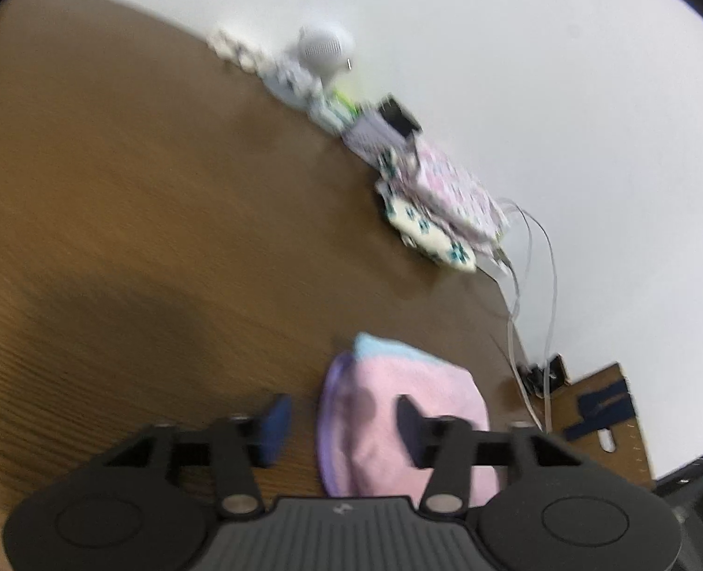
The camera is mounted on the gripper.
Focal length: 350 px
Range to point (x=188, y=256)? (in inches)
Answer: That's 7.2 inches.
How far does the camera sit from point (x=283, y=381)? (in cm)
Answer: Its depth is about 18.4 centimetres.
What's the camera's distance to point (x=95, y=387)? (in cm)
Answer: Its depth is about 11.0 centimetres.
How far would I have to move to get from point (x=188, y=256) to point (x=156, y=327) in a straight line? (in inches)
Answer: Roughly 2.0 inches in a straight line.
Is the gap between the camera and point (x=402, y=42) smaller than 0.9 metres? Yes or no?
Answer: Yes
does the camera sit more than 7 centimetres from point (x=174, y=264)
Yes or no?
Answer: Yes
